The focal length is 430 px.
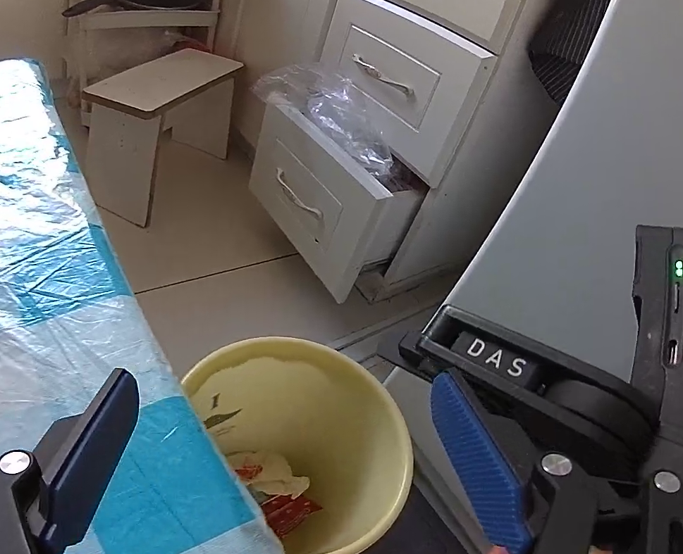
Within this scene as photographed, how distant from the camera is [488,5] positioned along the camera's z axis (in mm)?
447

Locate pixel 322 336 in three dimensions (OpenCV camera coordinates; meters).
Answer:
(-0.032, 0.103, 0.748)

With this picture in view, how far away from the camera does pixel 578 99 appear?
0.293 m

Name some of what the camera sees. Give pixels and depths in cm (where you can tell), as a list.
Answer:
- open bottom drawer [326,194]: 65.0 cm
- white stool [165,105]: 65.5 cm
- yellow bin [376,422]: 40.1 cm
- grey fridge [672,98]

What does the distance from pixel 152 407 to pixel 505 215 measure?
13.40 inches

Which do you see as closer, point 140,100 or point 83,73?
point 140,100

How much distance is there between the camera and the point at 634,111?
0.261 metres

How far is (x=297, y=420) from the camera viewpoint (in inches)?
18.52

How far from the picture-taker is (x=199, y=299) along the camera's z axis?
0.711m

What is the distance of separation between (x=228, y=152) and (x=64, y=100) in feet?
1.727

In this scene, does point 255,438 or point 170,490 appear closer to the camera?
point 170,490

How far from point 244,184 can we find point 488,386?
93.0 cm

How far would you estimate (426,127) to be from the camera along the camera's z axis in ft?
1.926

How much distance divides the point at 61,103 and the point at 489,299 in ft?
3.907

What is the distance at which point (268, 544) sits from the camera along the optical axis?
12.5 centimetres

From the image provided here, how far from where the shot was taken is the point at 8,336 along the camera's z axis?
0.461 feet

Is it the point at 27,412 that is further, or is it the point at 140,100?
the point at 140,100

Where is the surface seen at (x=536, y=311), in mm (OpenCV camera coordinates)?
(185, 33, 382)
